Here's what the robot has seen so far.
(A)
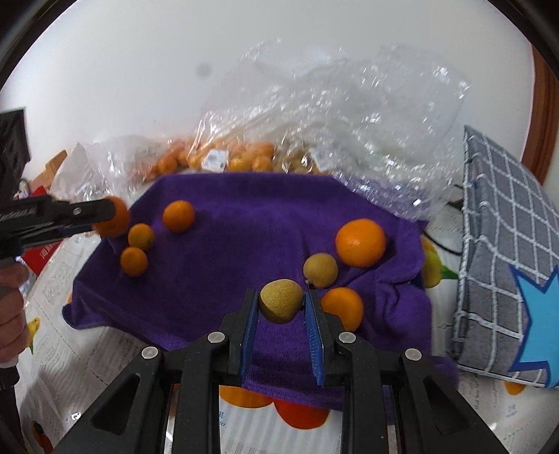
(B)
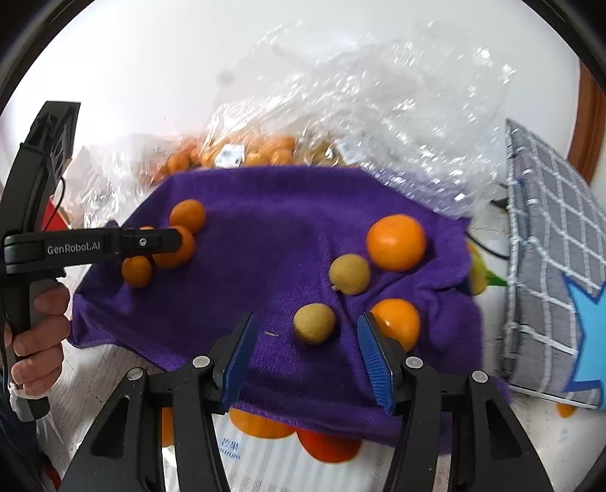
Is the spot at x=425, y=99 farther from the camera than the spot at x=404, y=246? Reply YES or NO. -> YES
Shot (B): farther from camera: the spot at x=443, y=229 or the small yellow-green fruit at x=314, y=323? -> The spot at x=443, y=229
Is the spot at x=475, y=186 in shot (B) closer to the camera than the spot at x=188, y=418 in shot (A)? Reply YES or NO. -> NO
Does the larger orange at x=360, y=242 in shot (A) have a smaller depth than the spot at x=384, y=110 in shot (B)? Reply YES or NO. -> YES
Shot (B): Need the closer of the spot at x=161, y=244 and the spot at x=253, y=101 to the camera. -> The spot at x=161, y=244
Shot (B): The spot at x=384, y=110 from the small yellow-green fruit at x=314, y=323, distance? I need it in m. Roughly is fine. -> 0.23 metres
